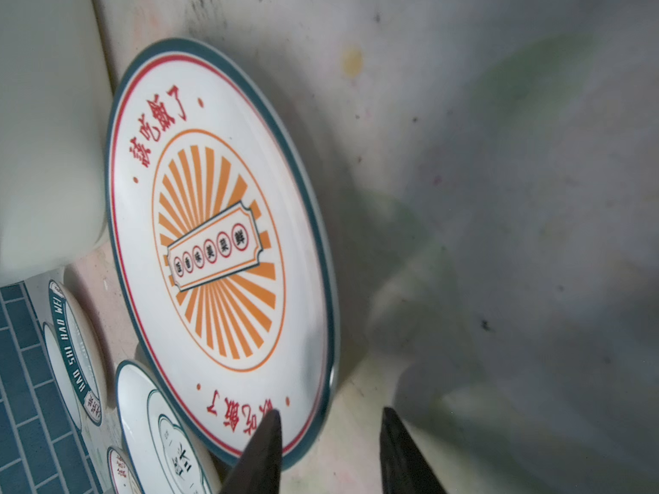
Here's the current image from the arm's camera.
Operator: Pick the nearer of the spot at pixel [201, 125] and the spot at pixel [361, 115].
Robot: spot at pixel [361, 115]
Operator: Tell me if the spot at pixel [382, 362] is farther away than the spot at pixel [19, 322].
Robot: no
Operator: Along the viewing direction, how far away is the spot at pixel [97, 450] (cm)? Roughly is fine. Digits only.
Robot: 53
Operator: Can you tell how far the spot at pixel [347, 444] is from the camera (cm)? Roughly is fine. Digits only.
Robot: 12
Operator: What's the z-distance of the spot at pixel [451, 238] from the camera (cm)? Roughly is fine. Digits only.
Robot: 8
